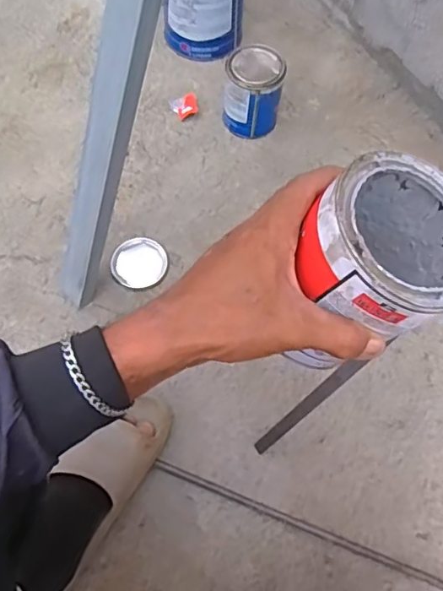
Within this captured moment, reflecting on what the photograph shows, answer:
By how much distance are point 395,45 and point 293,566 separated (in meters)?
0.906

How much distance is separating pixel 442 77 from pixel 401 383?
1.816 ft

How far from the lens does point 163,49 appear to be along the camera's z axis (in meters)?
1.064

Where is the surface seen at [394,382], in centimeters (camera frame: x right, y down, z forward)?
(26.6, 13.3, 82.3)

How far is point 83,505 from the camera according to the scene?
678mm

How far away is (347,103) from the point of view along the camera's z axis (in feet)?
3.369

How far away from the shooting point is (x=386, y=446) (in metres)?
0.796

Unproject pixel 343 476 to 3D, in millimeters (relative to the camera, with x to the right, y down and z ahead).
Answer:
(176, 259, 781)

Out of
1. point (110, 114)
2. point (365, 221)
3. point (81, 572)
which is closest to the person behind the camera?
point (365, 221)

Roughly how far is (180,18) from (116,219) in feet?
1.311

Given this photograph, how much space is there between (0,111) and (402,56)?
76.4 cm

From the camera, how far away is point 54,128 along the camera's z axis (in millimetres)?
987

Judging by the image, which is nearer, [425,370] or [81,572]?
[81,572]

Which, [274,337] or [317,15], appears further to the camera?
[317,15]

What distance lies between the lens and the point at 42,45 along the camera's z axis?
41.09 inches

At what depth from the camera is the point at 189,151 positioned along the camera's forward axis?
0.977m

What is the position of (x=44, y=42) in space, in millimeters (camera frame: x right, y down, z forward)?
(-353, -504, 1048)

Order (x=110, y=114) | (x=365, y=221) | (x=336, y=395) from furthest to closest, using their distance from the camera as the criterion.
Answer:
(x=336, y=395)
(x=110, y=114)
(x=365, y=221)

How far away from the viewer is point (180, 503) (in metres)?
0.761

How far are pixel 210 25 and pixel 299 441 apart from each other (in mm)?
755

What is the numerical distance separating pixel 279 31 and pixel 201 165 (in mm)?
404

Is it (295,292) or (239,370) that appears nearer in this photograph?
(295,292)

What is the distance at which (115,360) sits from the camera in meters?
0.283
